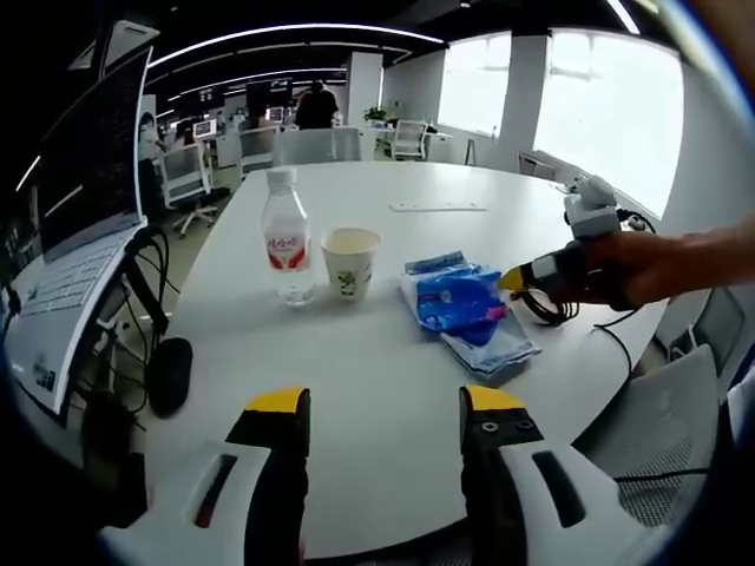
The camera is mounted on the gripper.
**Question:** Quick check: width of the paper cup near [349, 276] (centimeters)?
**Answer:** 6.0 cm

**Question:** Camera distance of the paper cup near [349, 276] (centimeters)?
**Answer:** 29.9 cm

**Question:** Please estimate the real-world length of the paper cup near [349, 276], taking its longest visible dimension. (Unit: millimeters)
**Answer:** 92 mm

